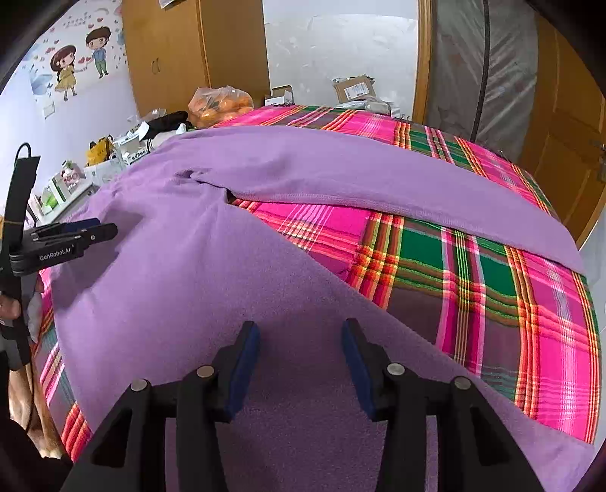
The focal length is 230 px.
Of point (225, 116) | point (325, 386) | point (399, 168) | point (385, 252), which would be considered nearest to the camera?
point (325, 386)

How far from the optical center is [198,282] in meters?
0.149

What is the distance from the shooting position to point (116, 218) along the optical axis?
222 mm

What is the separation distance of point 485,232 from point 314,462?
232 millimetres

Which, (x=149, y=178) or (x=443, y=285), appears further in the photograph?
(x=149, y=178)

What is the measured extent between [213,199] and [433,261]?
20.3 cm

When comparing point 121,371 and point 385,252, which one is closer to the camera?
point 121,371

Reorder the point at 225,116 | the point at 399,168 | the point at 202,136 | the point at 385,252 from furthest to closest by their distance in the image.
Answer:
the point at 225,116
the point at 202,136
the point at 399,168
the point at 385,252

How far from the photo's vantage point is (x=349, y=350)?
3.91 inches

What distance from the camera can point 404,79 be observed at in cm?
87.8

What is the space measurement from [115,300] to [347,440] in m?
0.191

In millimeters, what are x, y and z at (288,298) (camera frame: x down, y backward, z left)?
(20, -138, 7)

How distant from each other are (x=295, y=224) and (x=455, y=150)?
37.3 cm

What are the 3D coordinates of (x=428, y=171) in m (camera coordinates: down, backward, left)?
(-0.118, -0.242, -0.159)

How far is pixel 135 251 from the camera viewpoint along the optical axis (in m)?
0.180

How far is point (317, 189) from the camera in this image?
0.673 ft

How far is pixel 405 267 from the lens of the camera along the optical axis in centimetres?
15.6

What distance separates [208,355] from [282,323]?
47 millimetres

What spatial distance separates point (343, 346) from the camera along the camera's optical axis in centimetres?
11.1

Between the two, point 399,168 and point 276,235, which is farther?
point 399,168

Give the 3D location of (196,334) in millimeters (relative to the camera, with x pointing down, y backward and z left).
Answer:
(41, -126, 63)

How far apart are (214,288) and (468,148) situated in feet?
1.726

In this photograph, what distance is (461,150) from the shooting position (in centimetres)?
33.1
